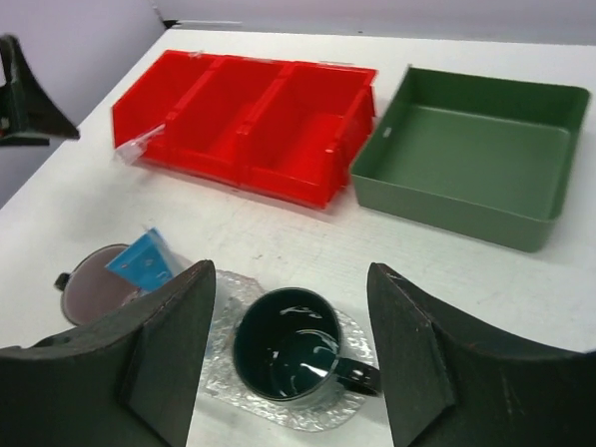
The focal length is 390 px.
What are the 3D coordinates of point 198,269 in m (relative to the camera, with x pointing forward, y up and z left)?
(0.129, -0.015, 0.033)

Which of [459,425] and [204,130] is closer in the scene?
[459,425]

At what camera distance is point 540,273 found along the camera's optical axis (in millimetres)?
371

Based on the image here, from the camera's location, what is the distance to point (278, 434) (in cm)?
34.9

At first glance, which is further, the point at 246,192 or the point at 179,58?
the point at 179,58

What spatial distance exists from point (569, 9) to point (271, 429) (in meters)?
0.644

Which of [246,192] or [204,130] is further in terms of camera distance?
[204,130]

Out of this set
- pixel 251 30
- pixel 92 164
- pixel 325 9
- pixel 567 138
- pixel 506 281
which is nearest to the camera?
pixel 506 281

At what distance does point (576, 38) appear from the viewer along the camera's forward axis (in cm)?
54.8

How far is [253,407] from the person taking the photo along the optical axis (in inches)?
14.34

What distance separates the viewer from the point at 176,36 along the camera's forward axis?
32.06 inches

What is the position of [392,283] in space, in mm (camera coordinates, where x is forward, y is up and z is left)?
(115, -18, -28)

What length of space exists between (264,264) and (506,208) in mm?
271

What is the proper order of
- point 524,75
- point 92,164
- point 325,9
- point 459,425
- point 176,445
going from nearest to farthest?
1. point 459,425
2. point 176,445
3. point 524,75
4. point 92,164
5. point 325,9

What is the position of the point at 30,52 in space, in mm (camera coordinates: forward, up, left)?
(671, 297, 464)

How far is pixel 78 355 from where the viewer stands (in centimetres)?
5.8

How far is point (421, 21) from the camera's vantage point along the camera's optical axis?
2.089 feet

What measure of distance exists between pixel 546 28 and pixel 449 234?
381 mm

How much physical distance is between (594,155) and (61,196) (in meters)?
0.723

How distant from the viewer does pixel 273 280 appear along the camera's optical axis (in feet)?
1.433

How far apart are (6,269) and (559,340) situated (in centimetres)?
67.5

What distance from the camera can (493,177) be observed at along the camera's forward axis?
1.449 feet

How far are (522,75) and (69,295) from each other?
1.989 feet
